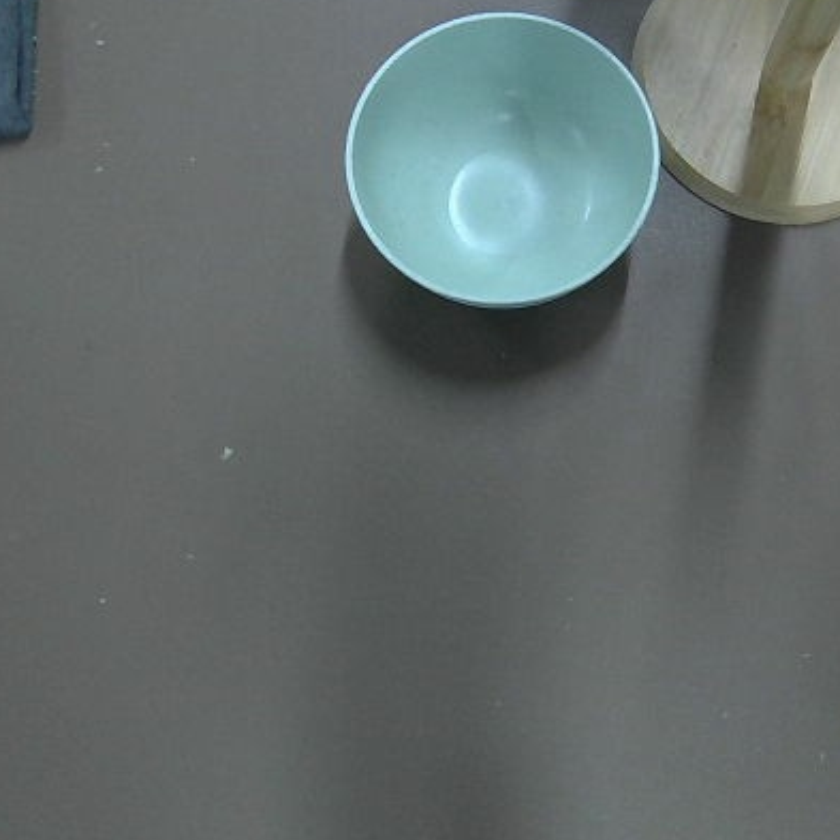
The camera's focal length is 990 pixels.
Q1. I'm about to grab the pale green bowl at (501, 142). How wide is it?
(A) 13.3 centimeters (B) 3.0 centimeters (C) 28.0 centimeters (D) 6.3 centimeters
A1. A

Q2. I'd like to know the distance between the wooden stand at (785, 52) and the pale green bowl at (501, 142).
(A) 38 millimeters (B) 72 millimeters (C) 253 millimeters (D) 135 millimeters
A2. D

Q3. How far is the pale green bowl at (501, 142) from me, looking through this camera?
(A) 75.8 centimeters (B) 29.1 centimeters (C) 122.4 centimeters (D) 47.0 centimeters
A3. D

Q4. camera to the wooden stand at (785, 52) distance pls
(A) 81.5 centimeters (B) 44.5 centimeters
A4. B

